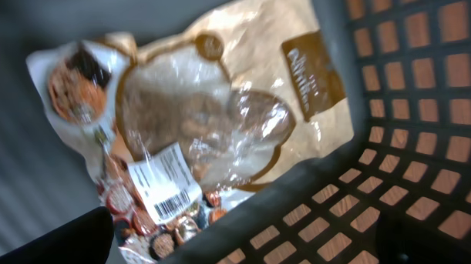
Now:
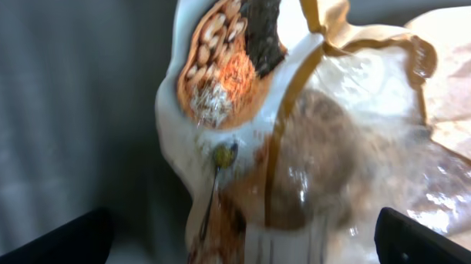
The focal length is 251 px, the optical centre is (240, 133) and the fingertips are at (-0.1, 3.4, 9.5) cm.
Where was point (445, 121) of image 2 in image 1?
[241, 73]
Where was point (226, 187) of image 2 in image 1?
[110, 150]
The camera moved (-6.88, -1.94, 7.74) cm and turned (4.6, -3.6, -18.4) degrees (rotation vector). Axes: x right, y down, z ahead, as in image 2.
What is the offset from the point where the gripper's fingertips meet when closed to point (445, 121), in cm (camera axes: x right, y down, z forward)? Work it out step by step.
Same point in image 1: (241, 73)
Lens distortion: small
Corrected for the turn = (241, 73) rotated by (-4.6, 3.6, 18.4) degrees = (272, 99)
Shift in x = 272 - 445 = -173 px
Pixels from centre = 272 - 240 = 32 px
Depth = (focal length * move right - pixels from centre * move ahead) / shift = (251 * (-6.88) - 32 * 7.74) / (-173) = (-1726.88 - 247.68) / (-173) = -1974.56 / (-173) = 11.4 cm
Right of the camera = (x - centre x) * depth / focal length = (445 - 240) * 11.4 / 251 = 9.3 cm
Down from the camera = (y - centre y) * depth / focal length = (121 - 133) * 11.4 / 251 = -0.5 cm
From the fingertips = (right, down, depth) - fingertips = (9.3, -0.5, 11.4) - (-0.1, 3.4, 9.5) = (9.4, -3.9, 1.9) cm
Between the fingers? no
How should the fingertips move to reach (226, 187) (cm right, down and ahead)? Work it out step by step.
Same point in image 1: (110, 150)
Lens distortion: small
Corrected for the turn = (110, 150) rotated by (-4.6, 3.6, 18.4) degrees = (127, 131)
Shift in x = 127 - 226 = -99 px
Pixels from centre = 127 - 240 = -113 px
Depth = (focal length * move right - pixels from centre * move ahead) / shift = (251 * (-6.88) - (-113) * 7.74) / (-99) = (-1726.88 - (-874.62)) / (-99) = -852.26 / (-99) = 8.6 cm
Right of the camera = (x - centre x) * depth / focal length = (226 - 240) * 8.6 / 251 = -0.5 cm
Down from the camera = (y - centre y) * depth / focal length = (187 - 133) * 8.6 / 251 = 1.9 cm
From the fingertips = (right, down, depth) - fingertips = (-0.5, 1.9, 8.6) - (-0.1, 3.4, 9.5) = (-0.4, -1.5, -0.9) cm
Between the fingers? maybe
